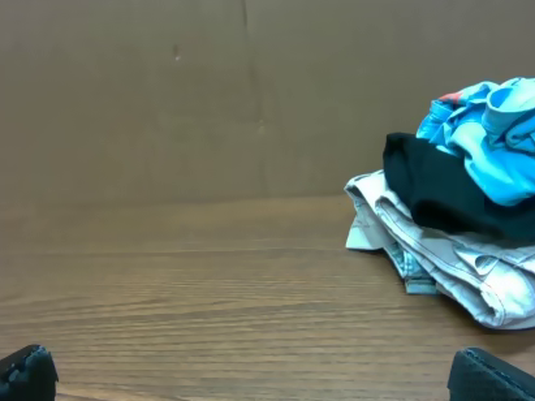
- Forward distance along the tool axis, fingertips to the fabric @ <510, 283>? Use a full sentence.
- Looking down the gripper's axis, the fingertips are behind the fabric @ <510, 283> by 19.0 centimeters.
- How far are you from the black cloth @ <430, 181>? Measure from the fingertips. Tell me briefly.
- The black cloth @ <430, 181> lies roughly 30.3 centimeters from the fingertips.
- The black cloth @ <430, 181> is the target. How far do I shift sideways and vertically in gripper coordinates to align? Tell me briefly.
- You'd move 14.7 centimeters right and 5.0 centimeters down.
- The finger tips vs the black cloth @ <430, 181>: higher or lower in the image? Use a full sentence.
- The finger tips are lower in the image.
